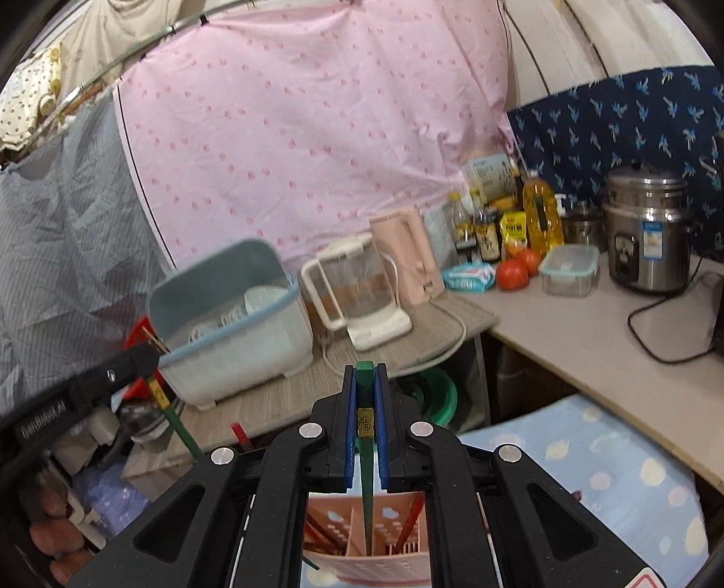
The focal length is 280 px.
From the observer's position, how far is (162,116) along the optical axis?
0.562 meters

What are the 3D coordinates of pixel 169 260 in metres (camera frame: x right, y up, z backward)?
(-0.566, 0.102, -0.696)

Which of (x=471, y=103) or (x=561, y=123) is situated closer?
(x=561, y=123)

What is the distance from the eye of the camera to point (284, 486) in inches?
2.18

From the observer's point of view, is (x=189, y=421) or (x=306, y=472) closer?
(x=306, y=472)

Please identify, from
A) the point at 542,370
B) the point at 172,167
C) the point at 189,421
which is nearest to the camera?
the point at 542,370

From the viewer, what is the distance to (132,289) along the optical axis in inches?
27.57

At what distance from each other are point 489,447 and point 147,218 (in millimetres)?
975

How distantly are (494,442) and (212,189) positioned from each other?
86.8 cm

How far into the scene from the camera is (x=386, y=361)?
1.795 ft

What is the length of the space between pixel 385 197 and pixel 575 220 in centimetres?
59.1

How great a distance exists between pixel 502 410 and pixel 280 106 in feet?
3.663

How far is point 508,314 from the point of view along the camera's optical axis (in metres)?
0.577

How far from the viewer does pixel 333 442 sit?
77 millimetres

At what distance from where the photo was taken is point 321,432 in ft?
0.252

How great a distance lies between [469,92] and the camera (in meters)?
0.755

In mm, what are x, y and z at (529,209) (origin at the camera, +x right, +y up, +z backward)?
(466, 242, -673)

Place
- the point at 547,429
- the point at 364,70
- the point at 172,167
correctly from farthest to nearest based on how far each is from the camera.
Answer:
the point at 364,70 → the point at 172,167 → the point at 547,429

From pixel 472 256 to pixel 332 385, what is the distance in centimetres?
58.7

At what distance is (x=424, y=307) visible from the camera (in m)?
0.697

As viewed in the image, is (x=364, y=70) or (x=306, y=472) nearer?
(x=306, y=472)

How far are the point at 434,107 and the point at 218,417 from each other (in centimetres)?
110.7

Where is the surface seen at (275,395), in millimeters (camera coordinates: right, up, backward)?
(-184, -214, -560)
